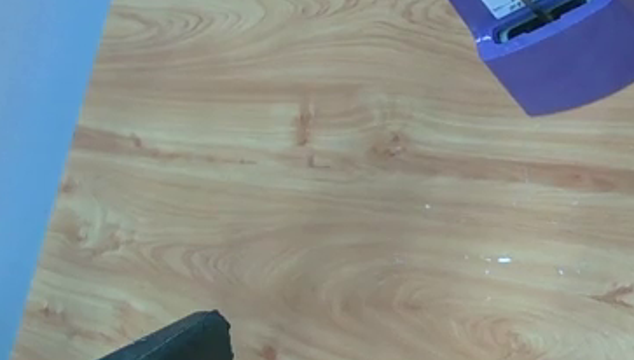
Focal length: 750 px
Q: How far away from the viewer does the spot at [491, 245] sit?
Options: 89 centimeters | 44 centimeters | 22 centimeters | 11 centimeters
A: 44 centimeters
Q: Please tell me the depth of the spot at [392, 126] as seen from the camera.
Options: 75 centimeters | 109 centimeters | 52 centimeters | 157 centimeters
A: 52 centimeters
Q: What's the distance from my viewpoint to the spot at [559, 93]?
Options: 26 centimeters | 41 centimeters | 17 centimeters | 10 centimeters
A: 41 centimeters
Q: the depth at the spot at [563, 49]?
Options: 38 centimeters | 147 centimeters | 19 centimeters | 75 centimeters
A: 38 centimeters
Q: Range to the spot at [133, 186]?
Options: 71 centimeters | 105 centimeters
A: 71 centimeters
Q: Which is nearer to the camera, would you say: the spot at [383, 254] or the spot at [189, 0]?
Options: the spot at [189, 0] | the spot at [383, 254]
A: the spot at [383, 254]
